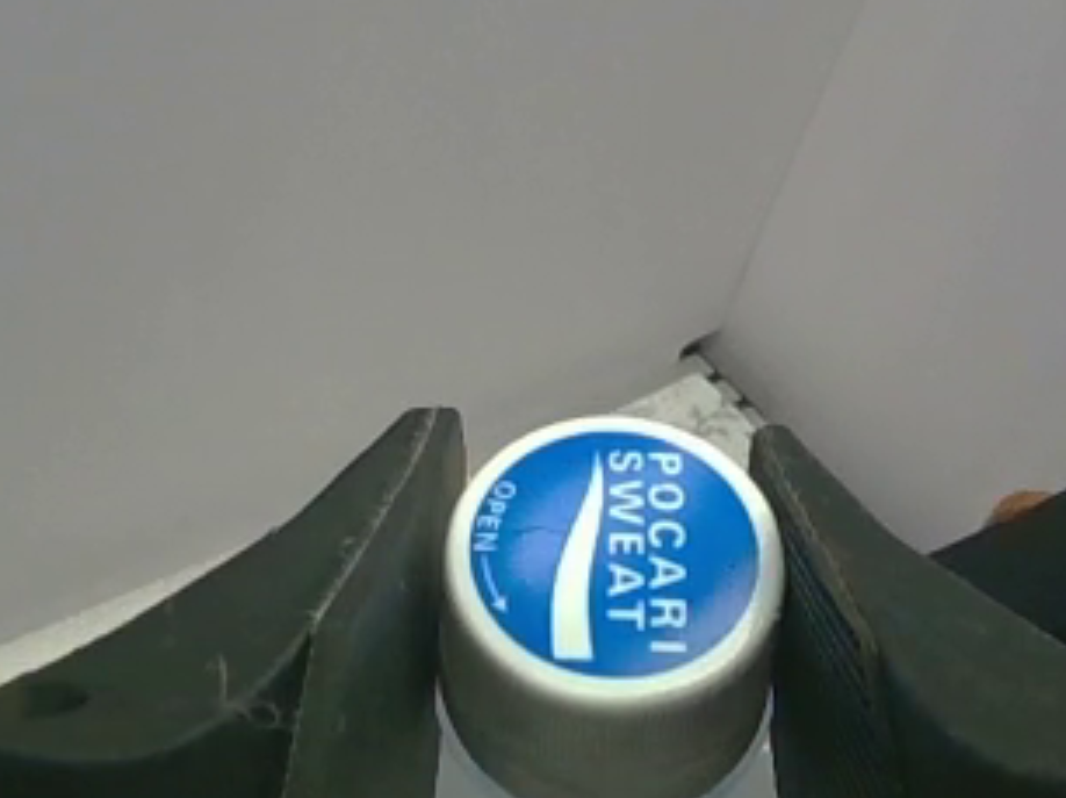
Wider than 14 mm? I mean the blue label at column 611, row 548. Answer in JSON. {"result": true}
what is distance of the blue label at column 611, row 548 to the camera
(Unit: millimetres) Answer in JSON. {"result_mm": 117}
